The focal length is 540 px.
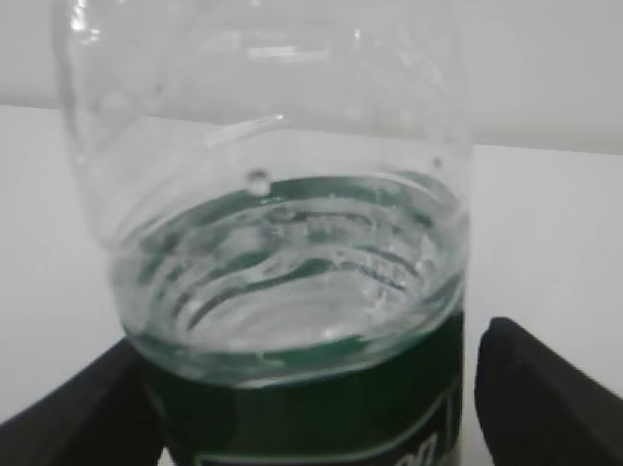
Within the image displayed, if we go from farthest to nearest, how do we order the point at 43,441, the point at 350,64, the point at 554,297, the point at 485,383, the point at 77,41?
the point at 77,41, the point at 350,64, the point at 554,297, the point at 485,383, the point at 43,441

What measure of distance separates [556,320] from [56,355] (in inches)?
6.85

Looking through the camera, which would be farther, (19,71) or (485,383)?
(19,71)

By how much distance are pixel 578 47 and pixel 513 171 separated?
7.6cm

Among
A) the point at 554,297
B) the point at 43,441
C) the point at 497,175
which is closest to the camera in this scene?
the point at 43,441

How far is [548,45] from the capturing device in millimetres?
287

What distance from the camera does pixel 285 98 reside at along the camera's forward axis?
0.358 m

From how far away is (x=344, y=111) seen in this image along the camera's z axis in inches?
13.61

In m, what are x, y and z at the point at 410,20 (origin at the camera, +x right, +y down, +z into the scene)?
(0.058, -0.124, 0.312)

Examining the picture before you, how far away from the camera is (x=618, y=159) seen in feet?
0.882

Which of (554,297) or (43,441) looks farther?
(554,297)

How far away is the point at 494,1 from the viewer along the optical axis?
287 millimetres

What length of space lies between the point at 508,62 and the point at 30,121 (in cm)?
37.7

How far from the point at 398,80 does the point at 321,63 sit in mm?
51

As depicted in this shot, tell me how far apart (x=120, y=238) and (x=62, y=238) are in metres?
0.029

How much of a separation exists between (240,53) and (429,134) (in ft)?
0.456

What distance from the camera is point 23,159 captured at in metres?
0.384

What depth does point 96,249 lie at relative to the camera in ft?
0.860

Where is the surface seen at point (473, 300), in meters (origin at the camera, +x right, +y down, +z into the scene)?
(0.058, 0.024, 0.193)

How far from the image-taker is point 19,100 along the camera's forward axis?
518 millimetres

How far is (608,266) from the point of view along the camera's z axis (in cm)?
19.9

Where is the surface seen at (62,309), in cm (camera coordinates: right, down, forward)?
(-10.0, 3.1, 22.4)

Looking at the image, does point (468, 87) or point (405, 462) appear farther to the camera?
point (468, 87)
